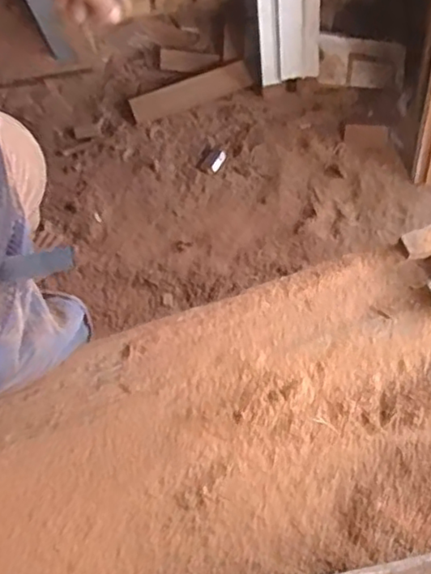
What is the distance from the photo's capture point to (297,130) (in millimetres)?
1694

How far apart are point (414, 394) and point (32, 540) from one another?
0.485 m

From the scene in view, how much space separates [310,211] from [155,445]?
0.986 metres

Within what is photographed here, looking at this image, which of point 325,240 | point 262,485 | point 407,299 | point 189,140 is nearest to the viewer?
point 262,485

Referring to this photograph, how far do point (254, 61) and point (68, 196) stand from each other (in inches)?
24.28

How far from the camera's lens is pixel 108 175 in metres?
1.691

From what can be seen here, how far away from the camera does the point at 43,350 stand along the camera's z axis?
2.353 feet

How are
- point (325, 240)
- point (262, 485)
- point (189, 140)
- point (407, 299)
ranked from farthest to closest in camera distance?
point (189, 140) > point (325, 240) > point (407, 299) > point (262, 485)

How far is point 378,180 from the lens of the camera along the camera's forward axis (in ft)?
5.267

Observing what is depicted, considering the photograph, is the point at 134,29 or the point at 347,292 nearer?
the point at 347,292

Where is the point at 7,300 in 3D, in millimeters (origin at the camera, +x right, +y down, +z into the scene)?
(-206, 16, 661)

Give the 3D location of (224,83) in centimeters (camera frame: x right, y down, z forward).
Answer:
(3.2, -55.3, 175.3)

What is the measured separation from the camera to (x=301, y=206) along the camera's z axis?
5.304 ft

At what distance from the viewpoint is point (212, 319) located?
820 mm

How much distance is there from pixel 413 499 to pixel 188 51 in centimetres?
145.6

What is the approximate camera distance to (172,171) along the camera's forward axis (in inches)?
66.76

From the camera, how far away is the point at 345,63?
1.749 m

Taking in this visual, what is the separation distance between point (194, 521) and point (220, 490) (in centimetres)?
4.5

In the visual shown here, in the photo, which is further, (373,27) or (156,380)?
(373,27)

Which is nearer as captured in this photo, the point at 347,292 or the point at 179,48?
the point at 347,292

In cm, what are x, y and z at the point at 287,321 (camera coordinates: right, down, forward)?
(9.8, 4.8, 82.3)

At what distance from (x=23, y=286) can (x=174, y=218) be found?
92.2 centimetres

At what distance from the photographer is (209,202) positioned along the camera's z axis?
1636 mm
